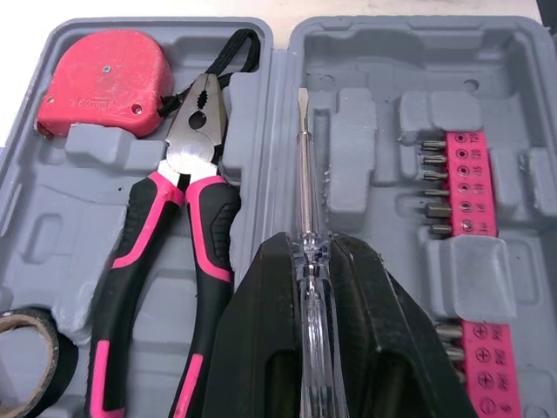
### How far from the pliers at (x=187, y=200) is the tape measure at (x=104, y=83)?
3.0 inches

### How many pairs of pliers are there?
There is one pair of pliers.

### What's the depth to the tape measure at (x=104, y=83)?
6.3 inches

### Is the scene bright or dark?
Bright

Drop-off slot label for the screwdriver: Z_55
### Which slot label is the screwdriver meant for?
Z_55

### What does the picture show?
A black gripper holds a clear screwdriver over an open grey tool case containing pliers, a tape measure, a roll of tape and pink bit holders.

